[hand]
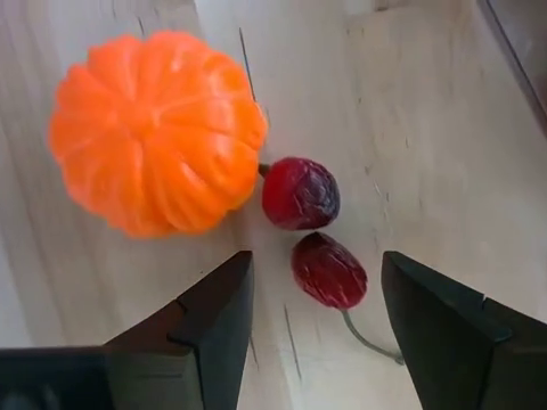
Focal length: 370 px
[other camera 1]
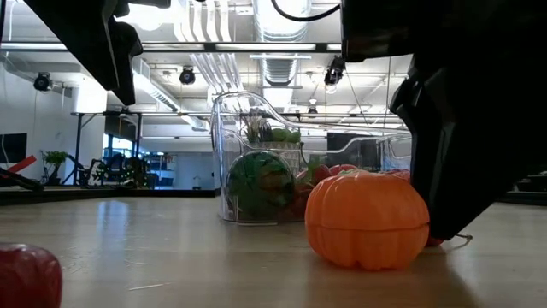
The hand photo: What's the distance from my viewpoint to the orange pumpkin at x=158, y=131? Around 82mm
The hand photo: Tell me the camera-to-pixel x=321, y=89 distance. Around 119mm
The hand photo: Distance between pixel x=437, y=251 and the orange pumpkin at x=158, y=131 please Around 94mm
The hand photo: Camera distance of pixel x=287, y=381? Around 119mm
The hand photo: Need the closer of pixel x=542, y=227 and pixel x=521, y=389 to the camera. Pixel x=521, y=389
